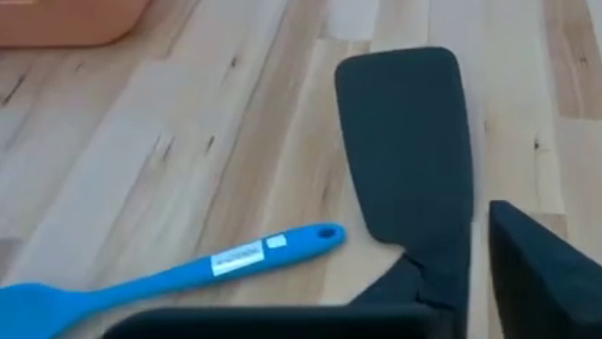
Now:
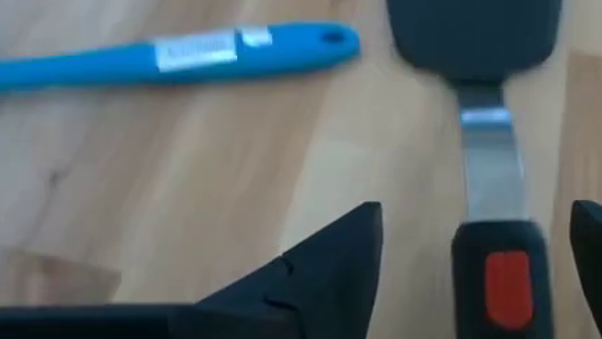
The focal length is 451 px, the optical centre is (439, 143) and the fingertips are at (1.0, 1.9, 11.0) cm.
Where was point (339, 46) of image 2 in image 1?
[331, 238]
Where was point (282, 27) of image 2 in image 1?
[291, 231]
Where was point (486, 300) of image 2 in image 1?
out of view
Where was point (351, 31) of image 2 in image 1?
[338, 226]
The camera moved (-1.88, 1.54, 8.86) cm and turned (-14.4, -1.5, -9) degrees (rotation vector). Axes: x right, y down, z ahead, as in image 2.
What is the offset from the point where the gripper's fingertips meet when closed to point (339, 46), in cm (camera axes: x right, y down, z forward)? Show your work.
Same point in image 1: (331, 238)
Lens distortion: small
Without the rotation = (331, 238) rotated by (14.4, 1.5, 9) degrees = (341, 107)
Shift in y = 107 - 46 = 61 px
Pixels from centre = 107 - 143 = -36 px
Depth = (focal length * move down - pixels from centre * move ahead) / shift = (451 * 1.54 - (-36) * 8.86) / 61 = (694.54 - (-318.96)) / 61 = 1013.5 / 61 = 16.6 cm
Right of the camera = (x - centre x) * depth / focal length = (339 - 439) * 16.6 / 451 = -3.7 cm
Down from the camera = (y - centre y) * depth / focal length = (46 - 143) * 16.6 / 451 = -3.6 cm
Offset = (right, down, depth) - fingertips = (-3.7, -3.6, 16.6) - (1.0, 1.9, 11.0) = (-4.7, -5.5, 5.6) cm
Is that point where the fingertips would close? no
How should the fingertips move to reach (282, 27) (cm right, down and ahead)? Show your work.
Same point in image 1: (291, 231)
Lens distortion: small
Without the rotation = (291, 231) rotated by (14.4, 1.5, 9) degrees = (303, 94)
Shift in y = 94 - 27 = 67 px
Pixels from centre = 94 - 143 = -49 px
Depth = (focal length * move down - pixels from centre * move ahead) / shift = (451 * 1.54 - (-49) * 8.86) / 67 = (694.54 - (-434.14)) / 67 = 1128.68 / 67 = 16.8 cm
Right of the camera = (x - centre x) * depth / focal length = (282 - 439) * 16.8 / 451 = -5.8 cm
Down from the camera = (y - centre y) * depth / focal length = (27 - 143) * 16.8 / 451 = -4.3 cm
Offset = (right, down, depth) - fingertips = (-5.8, -4.3, 16.8) - (1.0, 1.9, 11.0) = (-6.8, -6.2, 5.8) cm
Is that point where the fingertips would close? no
